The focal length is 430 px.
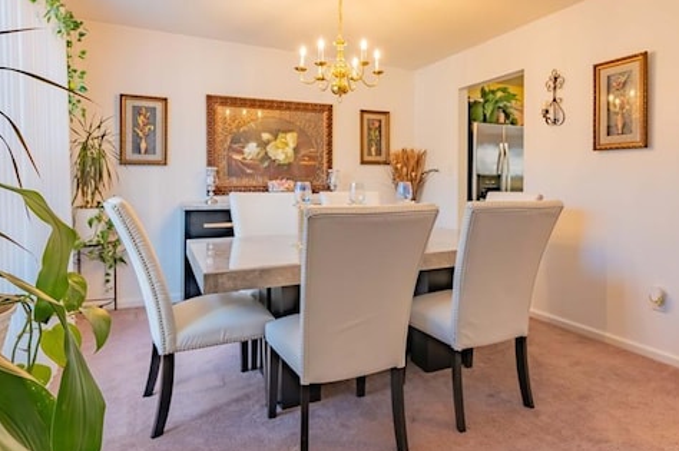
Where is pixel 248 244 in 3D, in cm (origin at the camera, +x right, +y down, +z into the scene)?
(-50, 10, 252)

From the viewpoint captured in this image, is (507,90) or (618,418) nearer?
(618,418)

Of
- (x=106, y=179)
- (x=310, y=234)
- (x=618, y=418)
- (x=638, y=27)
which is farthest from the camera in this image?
(x=106, y=179)

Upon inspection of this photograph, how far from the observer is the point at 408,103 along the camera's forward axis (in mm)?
4920

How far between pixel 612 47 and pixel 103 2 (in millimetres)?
3639

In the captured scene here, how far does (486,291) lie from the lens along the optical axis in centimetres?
189

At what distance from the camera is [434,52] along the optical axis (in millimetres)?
4186

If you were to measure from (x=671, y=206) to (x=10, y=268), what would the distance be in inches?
140

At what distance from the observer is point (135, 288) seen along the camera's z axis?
403cm

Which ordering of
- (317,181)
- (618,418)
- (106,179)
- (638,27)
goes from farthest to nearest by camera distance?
(317,181), (106,179), (638,27), (618,418)

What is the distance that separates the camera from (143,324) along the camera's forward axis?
350 centimetres

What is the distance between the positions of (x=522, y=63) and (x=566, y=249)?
5.20 ft

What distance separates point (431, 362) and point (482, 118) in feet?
9.97

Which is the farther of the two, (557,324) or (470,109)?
(470,109)

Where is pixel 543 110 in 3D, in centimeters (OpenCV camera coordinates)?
(163, -91, 327)

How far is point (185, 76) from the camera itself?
403 centimetres

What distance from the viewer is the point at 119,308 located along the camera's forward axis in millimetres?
3945

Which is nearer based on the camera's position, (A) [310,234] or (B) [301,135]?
(A) [310,234]

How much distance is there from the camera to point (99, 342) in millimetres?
915

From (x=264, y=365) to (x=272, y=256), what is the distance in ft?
2.29

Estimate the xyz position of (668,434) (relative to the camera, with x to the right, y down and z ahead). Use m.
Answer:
(1.43, 0.90, 1.80)

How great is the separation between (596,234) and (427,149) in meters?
2.22

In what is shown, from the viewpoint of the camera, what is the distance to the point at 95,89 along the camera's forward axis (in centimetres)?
379
